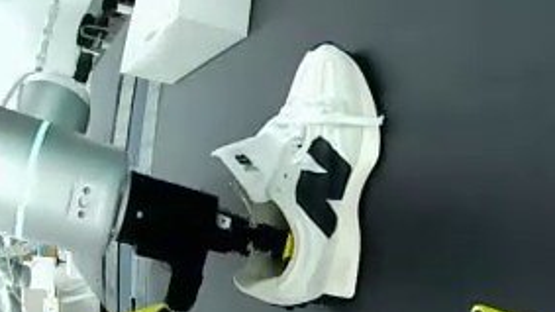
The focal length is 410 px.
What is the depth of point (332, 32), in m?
0.52
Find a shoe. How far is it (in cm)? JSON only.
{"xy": [301, 175], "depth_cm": 40.2}
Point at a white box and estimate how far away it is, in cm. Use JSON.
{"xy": [191, 12], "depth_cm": 62.2}
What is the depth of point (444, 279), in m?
0.36
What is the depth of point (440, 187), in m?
0.37
